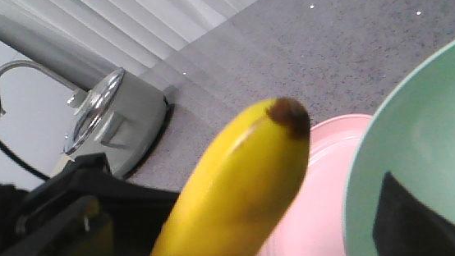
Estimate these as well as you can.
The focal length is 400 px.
Operator: how far till the fingertips are even with the banana near (241, 188)
Use cm.
Robot: 0.7cm.
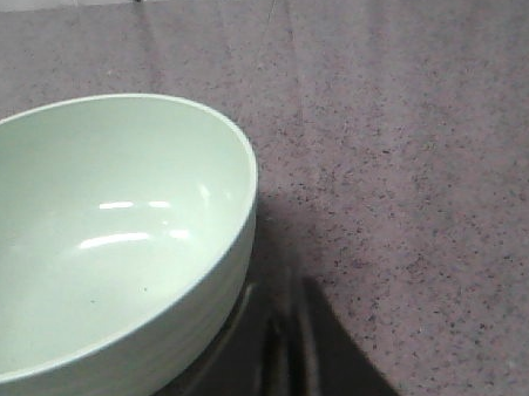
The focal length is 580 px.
Operator: how far till the fingertips are even with the bowl near (79, 234)
Use cm.
Robot: 23.1cm.
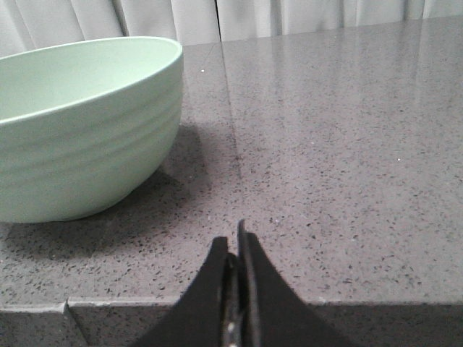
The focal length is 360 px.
Operator: how far till the fingertips are even with the bowl near (90, 108)
Use cm.
Robot: 8.0cm.
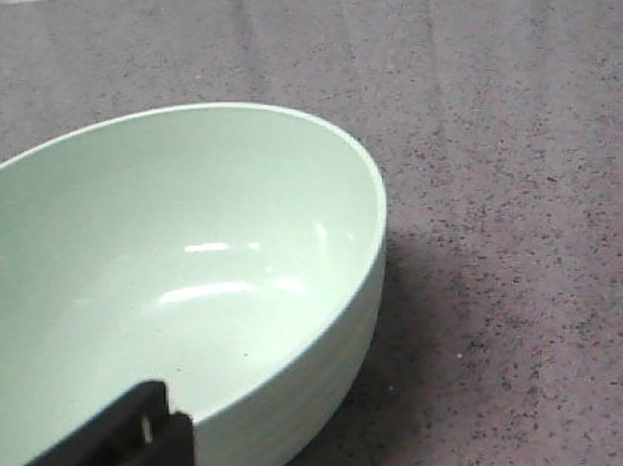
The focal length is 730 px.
Operator: how far till the fingertips are even with the bowl near (196, 247)
Use cm.
Robot: 24.6cm.
